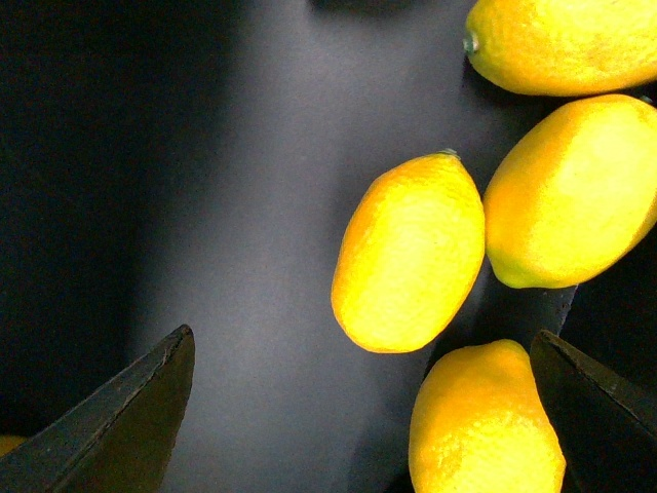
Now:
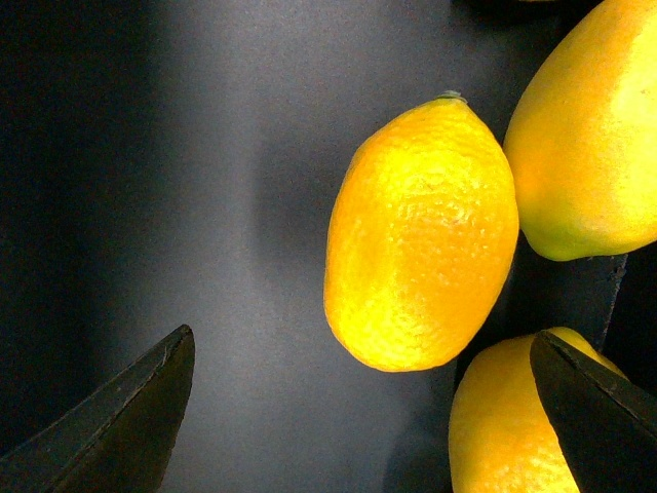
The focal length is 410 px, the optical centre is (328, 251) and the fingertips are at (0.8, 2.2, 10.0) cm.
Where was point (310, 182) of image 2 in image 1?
[334, 200]
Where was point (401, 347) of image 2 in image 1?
[384, 329]
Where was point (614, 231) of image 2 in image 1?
[550, 269]
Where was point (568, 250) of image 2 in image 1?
[519, 279]
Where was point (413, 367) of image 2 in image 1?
[391, 347]
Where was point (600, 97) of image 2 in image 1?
[548, 172]
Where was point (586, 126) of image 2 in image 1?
[537, 191]
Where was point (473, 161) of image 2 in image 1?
[456, 202]
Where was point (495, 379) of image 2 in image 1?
[453, 371]
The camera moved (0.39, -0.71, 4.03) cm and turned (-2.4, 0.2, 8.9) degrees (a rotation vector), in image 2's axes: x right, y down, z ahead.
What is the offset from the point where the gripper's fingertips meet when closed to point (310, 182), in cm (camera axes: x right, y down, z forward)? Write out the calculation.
Same point in image 1: (334, 200)
Lens distortion: small, but the parallax is too slight for a reliable depth
Estimated depth ≈ 15.4 cm
Right of the camera = (x - centre x) × depth / focal length = (310 - 328) × 15.4 / 410 = -0.7 cm
Down from the camera = (y - centre y) × depth / focal length = (182 - 251) × 15.4 / 410 = -2.6 cm
Offset = (right, down, depth) - fingertips = (-0.7, -2.6, 15.4) - (0.8, 2.2, 10.0) = (-1.5, -4.8, 5.4) cm
Would closing now pinch that exact spot? no
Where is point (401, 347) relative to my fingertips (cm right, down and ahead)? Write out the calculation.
Same point in image 1: (384, 329)
Lens distortion: small
Without the rotation = (384, 329) rotated by (2.4, -0.2, -8.9) degrees = (392, 302)
Shift in y = 302 - 347 = -45 px
Pixels from centre = 302 - 251 = 51 px
Depth = (focal length × move down - pixels from centre × move ahead) / shift = (410 × (-0.71) - 51 × 4.03) / (-45) = (-291.1 - 205.53) / (-45) = -496.63 / (-45) = 11.0 cm
Right of the camera = (x - centre x) × depth / focal length = (401 - 328) × 11.0 / 410 = 2.0 cm
Down from the camera = (y - centre y) × depth / focal length = (347 - 251) × 11.0 / 410 = 2.6 cm
Offset = (right, down, depth) - fingertips = (2.0, 2.6, 11.0) - (0.8, 2.2, 10.0) = (1.2, 0.4, 1.0) cm
Would closing now pinch that exact spot? maybe
